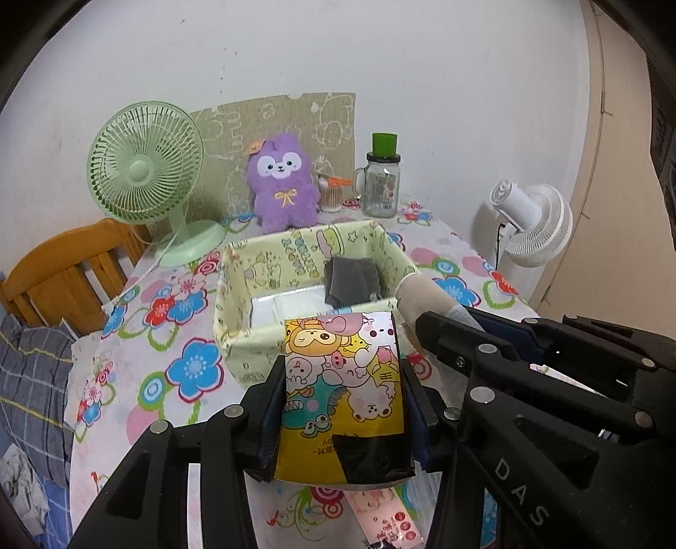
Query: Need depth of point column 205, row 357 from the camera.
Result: It's 28.7 cm away.
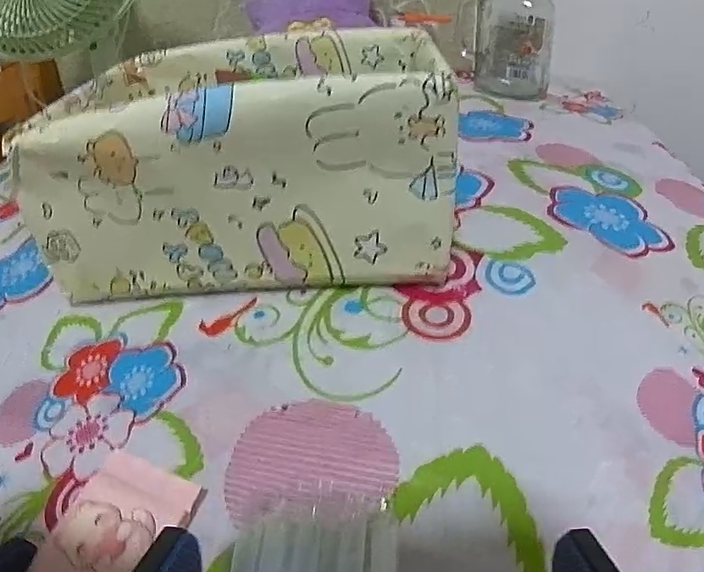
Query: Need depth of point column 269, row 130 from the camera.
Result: It's 19.0 cm away.
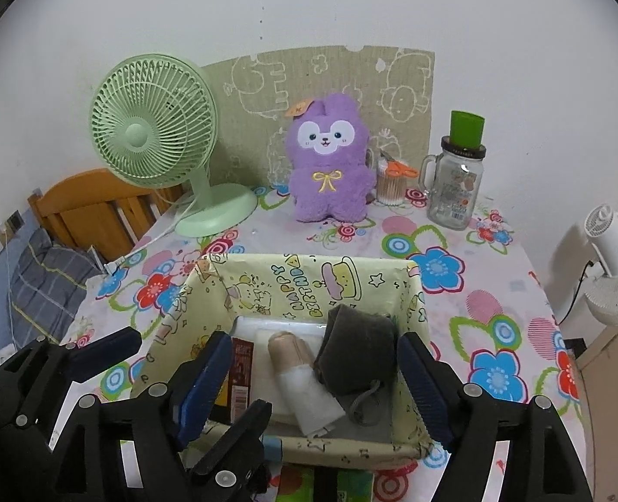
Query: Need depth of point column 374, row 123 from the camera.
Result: It's 44.4 cm away.
